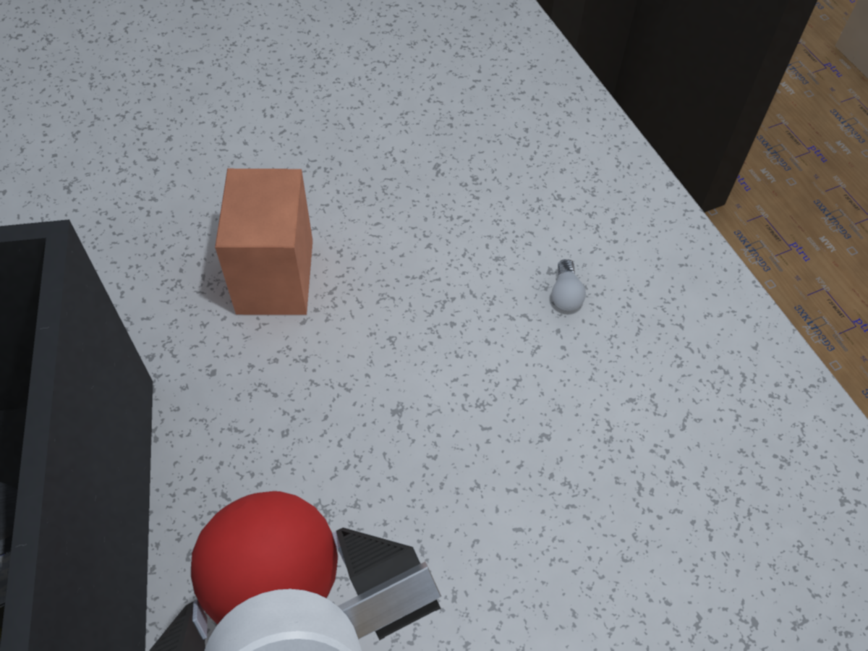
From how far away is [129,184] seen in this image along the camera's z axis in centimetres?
68.4

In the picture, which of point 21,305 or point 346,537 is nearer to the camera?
point 346,537

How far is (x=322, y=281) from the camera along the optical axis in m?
0.64

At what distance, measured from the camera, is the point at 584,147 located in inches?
28.07

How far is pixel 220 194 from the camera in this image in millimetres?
680

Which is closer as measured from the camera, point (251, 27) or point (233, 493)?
point (233, 493)

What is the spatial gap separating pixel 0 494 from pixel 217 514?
0.12m

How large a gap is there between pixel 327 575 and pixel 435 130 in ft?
1.38

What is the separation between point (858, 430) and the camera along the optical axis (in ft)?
1.91

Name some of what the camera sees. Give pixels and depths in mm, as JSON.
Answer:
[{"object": "box", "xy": [265, 241], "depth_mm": 558}]

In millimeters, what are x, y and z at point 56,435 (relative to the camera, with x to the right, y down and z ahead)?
(-167, 49, 394)

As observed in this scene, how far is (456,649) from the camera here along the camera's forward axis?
1.654 feet

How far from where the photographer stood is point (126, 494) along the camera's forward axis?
0.50m

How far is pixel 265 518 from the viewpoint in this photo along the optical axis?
0.40 metres

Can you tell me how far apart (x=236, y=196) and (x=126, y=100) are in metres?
0.22

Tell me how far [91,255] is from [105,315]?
17.1cm

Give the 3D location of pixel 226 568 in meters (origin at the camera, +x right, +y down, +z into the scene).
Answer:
(-0.090, 0.105, 0.385)

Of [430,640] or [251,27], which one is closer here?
[430,640]
